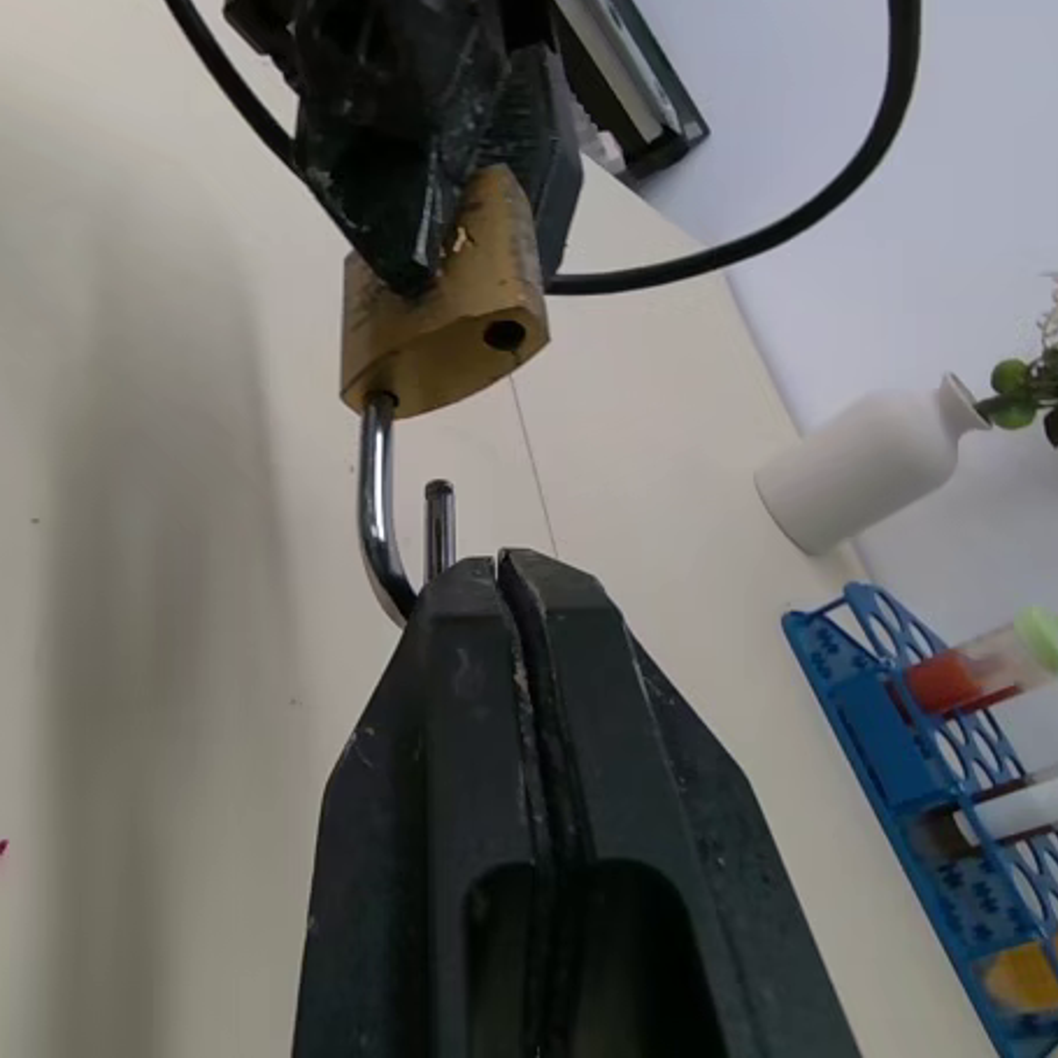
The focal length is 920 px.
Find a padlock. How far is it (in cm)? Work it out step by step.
Pixel: (442, 317)
Opposite edges: (340, 375), (533, 245)
Apparent size = √((533 − 340)² + (375 − 245)²) = 233 px
Actual size ≈ 3.0 cm
Distance from the camera = focal length × actual size ÷ apparent size = 920 × 3.0 ÷ 233 = 11.8 cm
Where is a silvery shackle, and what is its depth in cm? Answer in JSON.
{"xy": [377, 512], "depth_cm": 11.9}
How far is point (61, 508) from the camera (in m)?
0.248
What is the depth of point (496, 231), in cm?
11.5
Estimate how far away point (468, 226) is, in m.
0.116
